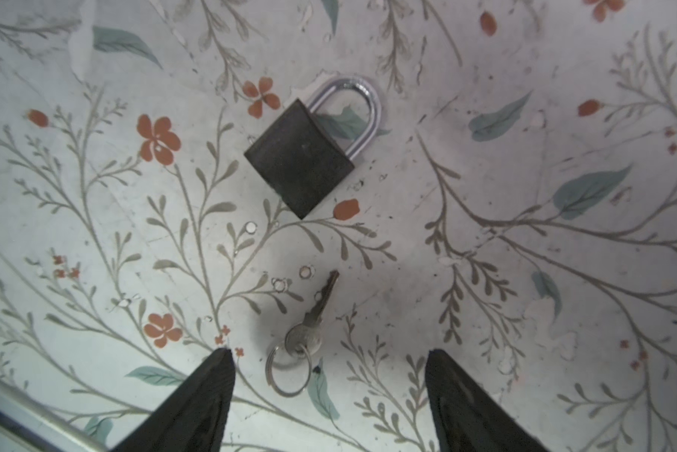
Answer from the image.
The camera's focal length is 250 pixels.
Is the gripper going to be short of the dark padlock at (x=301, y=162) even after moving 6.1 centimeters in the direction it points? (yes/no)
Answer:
No
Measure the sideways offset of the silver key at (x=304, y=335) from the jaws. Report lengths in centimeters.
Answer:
1.0 centimeters left
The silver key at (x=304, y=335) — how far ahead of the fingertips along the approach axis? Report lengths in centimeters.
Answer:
~1.7 centimeters
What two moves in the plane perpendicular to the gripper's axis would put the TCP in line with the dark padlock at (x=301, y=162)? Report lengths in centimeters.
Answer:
0.9 centimeters left and 6.4 centimeters up
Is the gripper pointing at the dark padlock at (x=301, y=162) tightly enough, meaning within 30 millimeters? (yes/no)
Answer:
No
